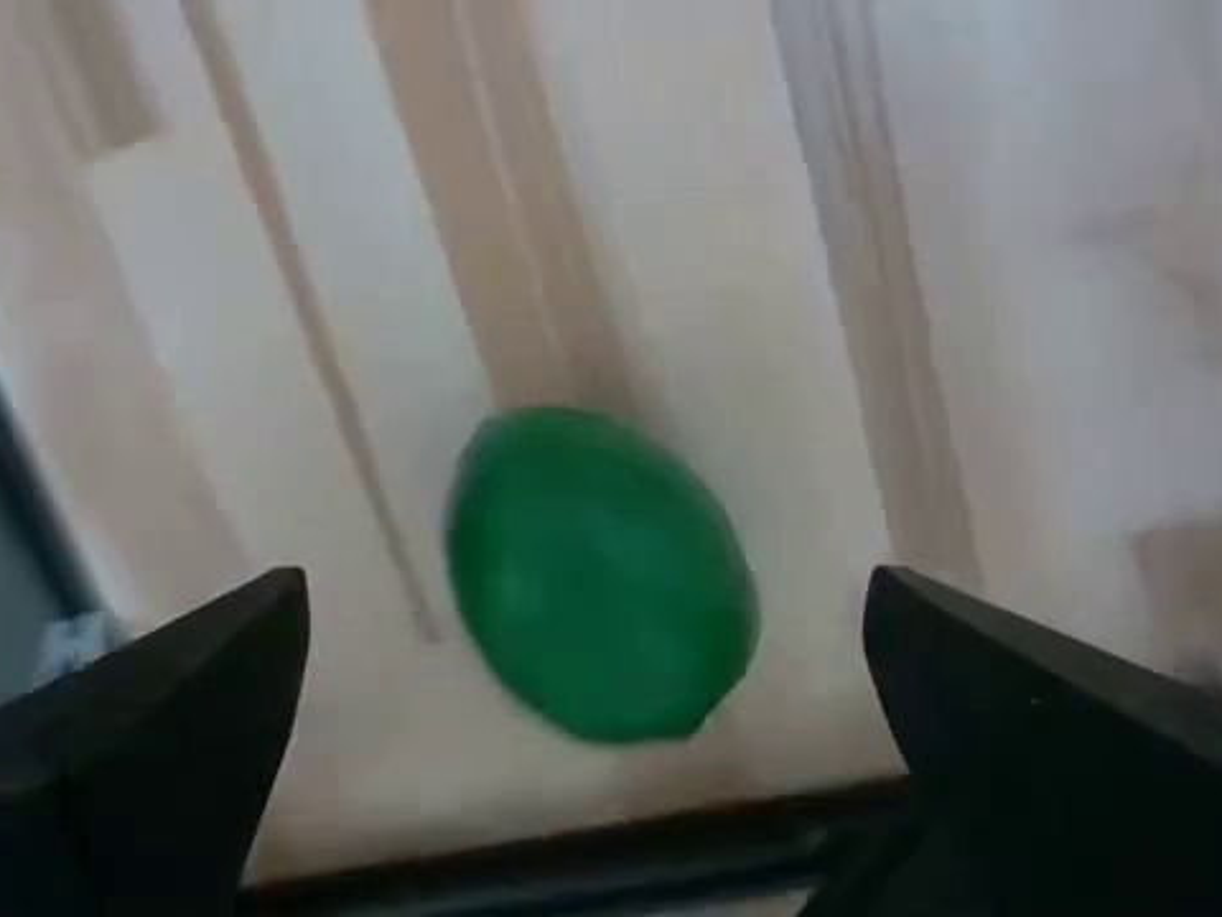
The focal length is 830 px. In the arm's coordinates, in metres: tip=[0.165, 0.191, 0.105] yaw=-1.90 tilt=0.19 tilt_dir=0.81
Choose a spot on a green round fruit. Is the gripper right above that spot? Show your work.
Green round fruit: pixel (602, 576)
Spot straight below the gripper: (617, 440)
Error right in the image ≈ -0.001 m
Error up in the image ≈ -0.026 m
Image right, in the arm's axes = (cos(yaw), sin(yaw)) = (cos(-1.90), sin(-1.90)) = (-0.323, -0.946)
Image up, in the arm's axes = (-sin(yaw), cos(yaw)) = (0.946, -0.323)
Move = error right · image right + error up · image up = -0.001 · (-0.323, -0.946) + (-0.026) · (0.946, -0.323) = (-0.024, 0.009) m
Goal = tip + move = (0.165, 0.191) + (-0.024, 0.009) = (0.141, 0.200) m
Distance to move = √((-0.024)² + 0.009²) = 0.026 m
Lined up (within 0.02 m)? 0.026 ≥ 0.02, so no
